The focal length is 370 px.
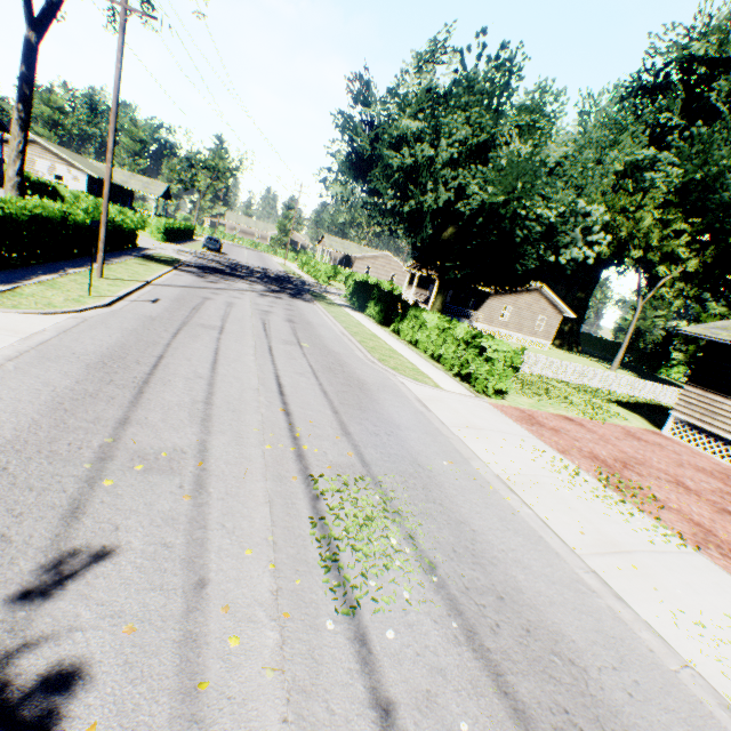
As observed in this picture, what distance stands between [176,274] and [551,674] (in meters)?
22.5

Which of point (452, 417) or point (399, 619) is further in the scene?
point (452, 417)

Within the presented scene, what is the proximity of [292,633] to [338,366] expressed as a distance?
9.05m

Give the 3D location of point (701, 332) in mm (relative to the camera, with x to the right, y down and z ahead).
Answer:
(13553, -1312, 14727)

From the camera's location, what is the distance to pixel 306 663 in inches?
124

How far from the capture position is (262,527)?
14.7 ft

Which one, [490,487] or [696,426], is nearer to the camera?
[490,487]

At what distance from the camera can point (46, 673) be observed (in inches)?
102

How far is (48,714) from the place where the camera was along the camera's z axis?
240 centimetres

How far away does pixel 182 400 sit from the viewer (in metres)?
6.92

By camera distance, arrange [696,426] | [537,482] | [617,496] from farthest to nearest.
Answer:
[696,426]
[617,496]
[537,482]

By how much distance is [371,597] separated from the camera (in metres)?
3.89

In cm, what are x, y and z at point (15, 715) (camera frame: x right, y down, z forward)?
(-225, 225, 235)

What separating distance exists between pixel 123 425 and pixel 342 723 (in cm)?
490

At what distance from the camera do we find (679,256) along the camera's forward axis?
37.2m

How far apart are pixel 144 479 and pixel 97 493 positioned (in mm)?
524

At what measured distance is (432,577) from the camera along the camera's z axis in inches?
175

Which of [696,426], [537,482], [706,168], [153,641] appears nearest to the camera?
[153,641]

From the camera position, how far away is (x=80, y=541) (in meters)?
3.62

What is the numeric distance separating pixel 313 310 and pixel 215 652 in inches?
794

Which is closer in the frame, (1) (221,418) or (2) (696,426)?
(1) (221,418)

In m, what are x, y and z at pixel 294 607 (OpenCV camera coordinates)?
(-0.70, 2.38, 3.60)

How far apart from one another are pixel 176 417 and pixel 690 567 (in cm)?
922
